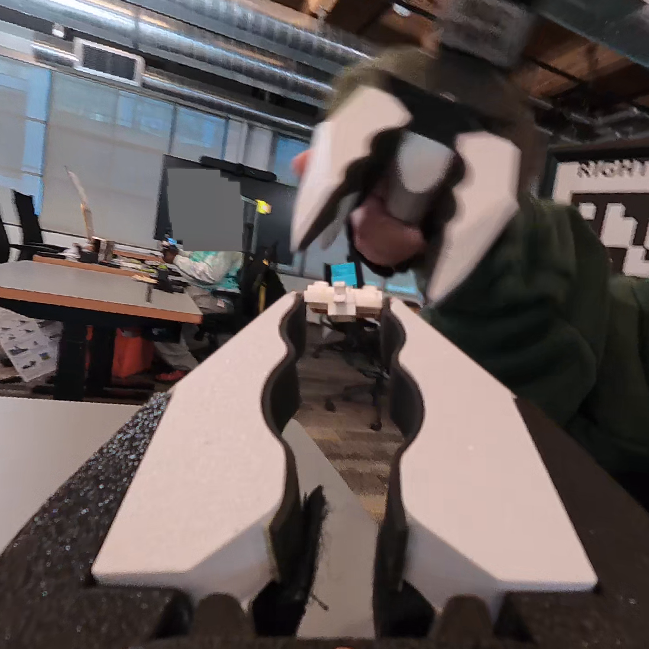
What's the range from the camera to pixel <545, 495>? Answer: I'd estimate 2.8in.
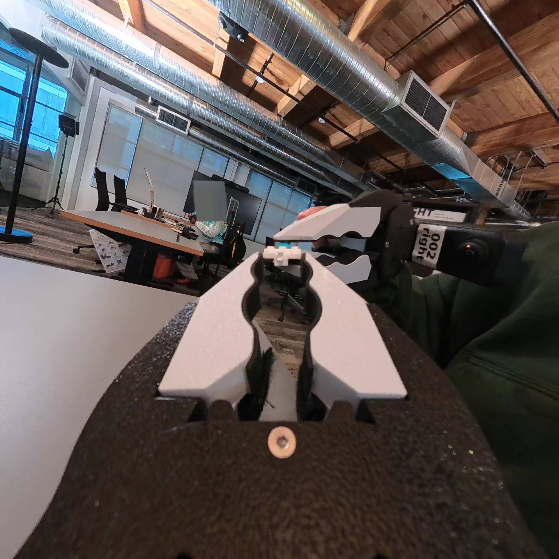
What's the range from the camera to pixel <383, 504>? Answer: I'd estimate 1.6in.
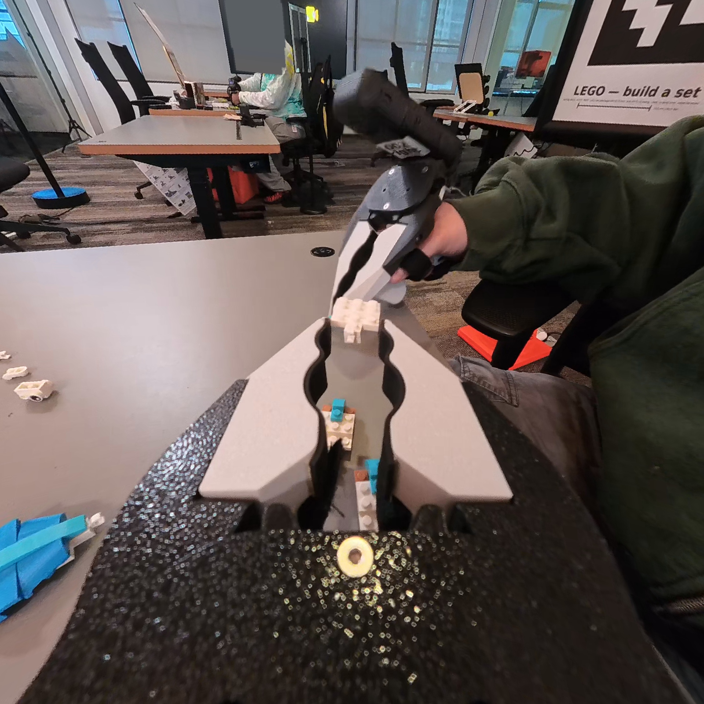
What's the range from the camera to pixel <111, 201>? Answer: I'd estimate 104.8in.
